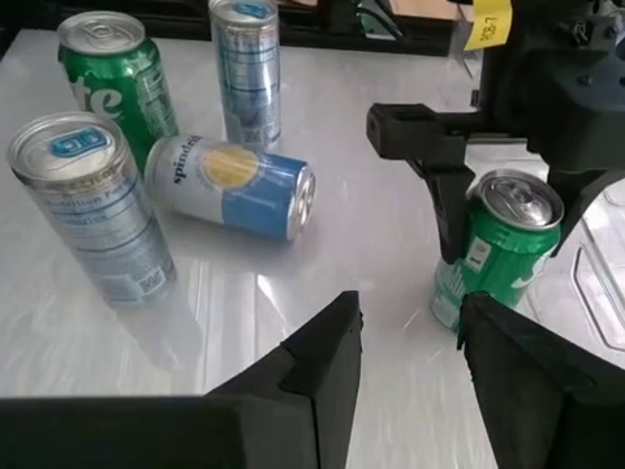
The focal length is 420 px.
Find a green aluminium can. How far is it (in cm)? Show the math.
Position in the image: (107, 54)
Opposite edges: (80, 105), (162, 70)
Size in the image = sqrt((162 - 80)**2 + (105 - 70)**2) = 89 px
Actual size ~ 6.6 cm
Depth = focal length * actual size / size in the image = 420 * 6.6 / 89 = 31.1 cm
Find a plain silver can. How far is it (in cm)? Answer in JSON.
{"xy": [70, 158], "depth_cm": 21.6}
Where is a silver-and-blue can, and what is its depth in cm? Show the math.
Position in the image: (235, 186)
Opposite edges: (148, 164), (312, 205)
Size in the image = sqrt((312 - 148)**2 + (205 - 164)**2) = 169 px
Actual size ~ 12.8 cm
Depth = focal length * actual size / size in the image = 420 * 12.8 / 169 = 31.8 cm
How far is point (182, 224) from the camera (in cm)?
36.7
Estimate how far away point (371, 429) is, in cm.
29.2
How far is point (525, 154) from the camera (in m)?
0.496
